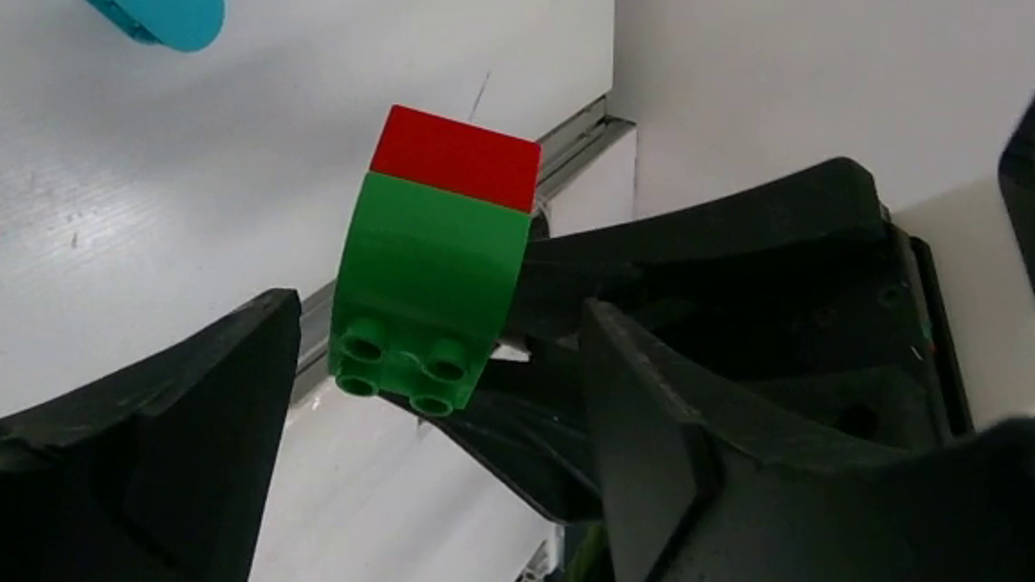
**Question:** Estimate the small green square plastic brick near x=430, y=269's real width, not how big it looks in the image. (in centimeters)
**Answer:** 3.2 centimeters

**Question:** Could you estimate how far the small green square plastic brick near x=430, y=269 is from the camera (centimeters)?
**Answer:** 13.2 centimeters

